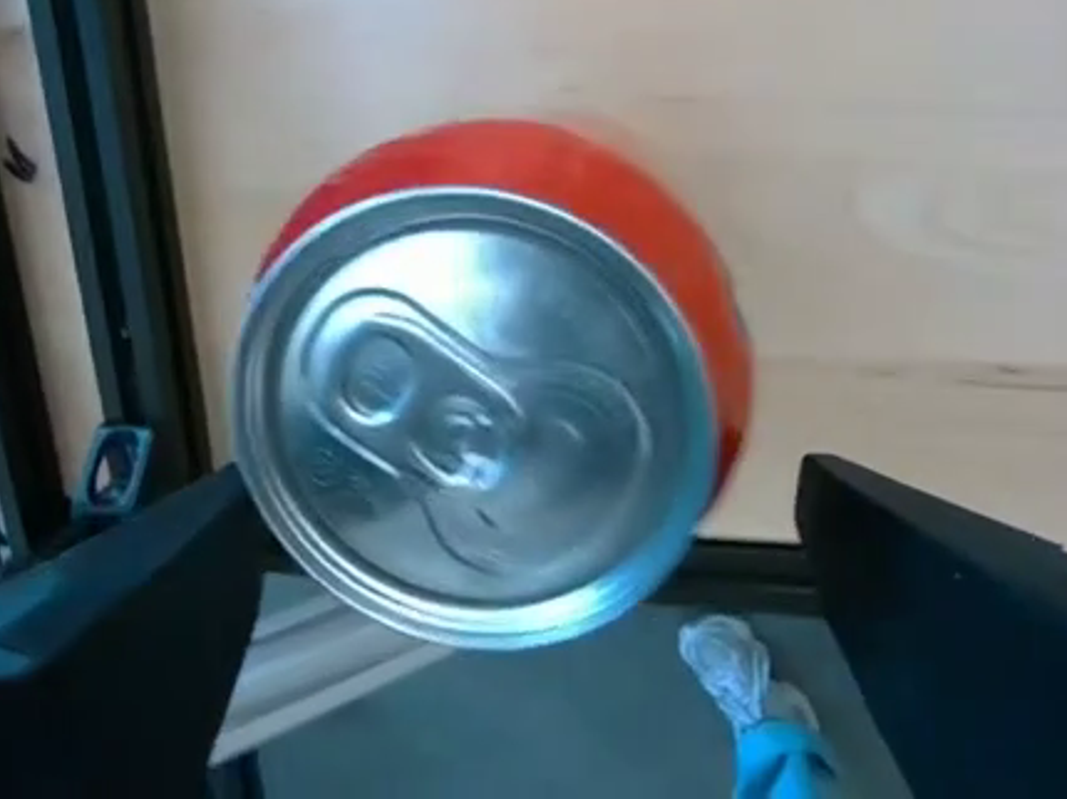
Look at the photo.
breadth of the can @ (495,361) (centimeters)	6
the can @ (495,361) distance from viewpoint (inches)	3
